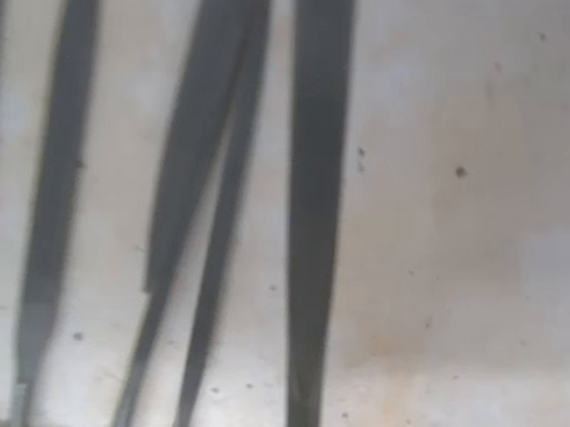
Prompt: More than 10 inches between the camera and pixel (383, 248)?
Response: No.

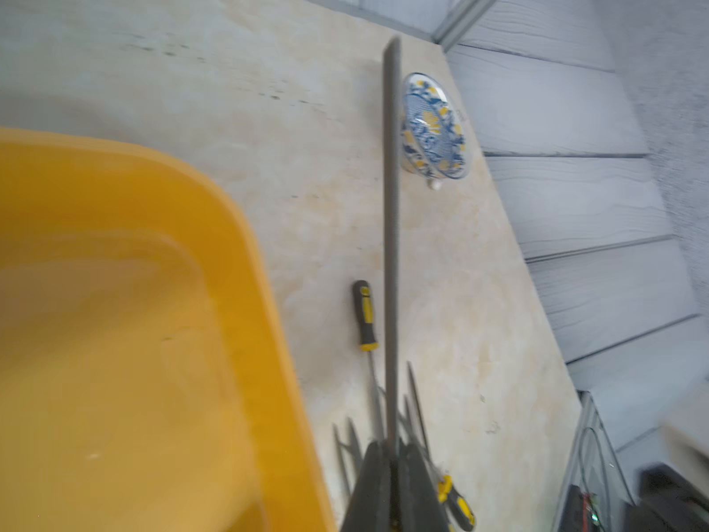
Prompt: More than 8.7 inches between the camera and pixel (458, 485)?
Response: Yes.

